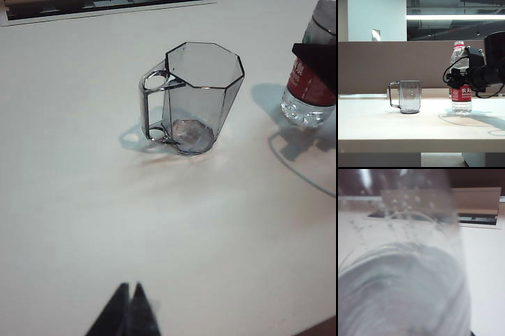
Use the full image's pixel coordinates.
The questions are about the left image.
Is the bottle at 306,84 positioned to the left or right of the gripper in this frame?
right
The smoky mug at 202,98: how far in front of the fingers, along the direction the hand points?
about 24 cm
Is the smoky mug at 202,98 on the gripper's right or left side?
right
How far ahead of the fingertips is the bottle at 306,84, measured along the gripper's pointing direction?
about 31 cm
